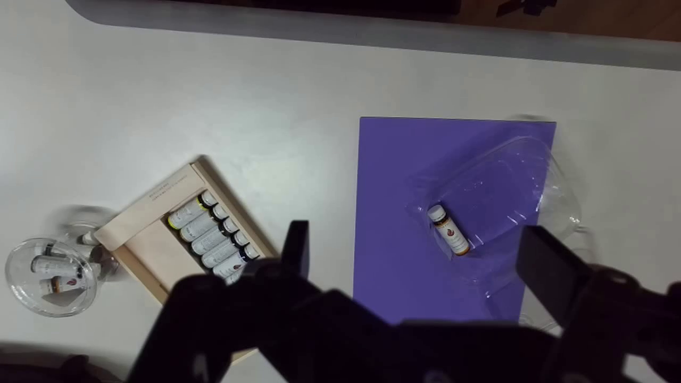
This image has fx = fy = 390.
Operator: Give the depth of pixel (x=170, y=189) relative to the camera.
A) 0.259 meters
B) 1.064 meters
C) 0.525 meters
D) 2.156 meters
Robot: C
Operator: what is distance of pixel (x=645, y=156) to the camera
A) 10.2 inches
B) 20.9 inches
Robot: B
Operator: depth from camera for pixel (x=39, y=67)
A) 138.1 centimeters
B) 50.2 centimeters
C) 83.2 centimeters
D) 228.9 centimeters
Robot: B
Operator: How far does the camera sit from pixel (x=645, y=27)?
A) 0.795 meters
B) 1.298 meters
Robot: B
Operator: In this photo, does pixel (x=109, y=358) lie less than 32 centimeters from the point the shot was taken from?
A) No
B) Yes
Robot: A
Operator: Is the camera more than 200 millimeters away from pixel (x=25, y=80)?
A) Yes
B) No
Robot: A
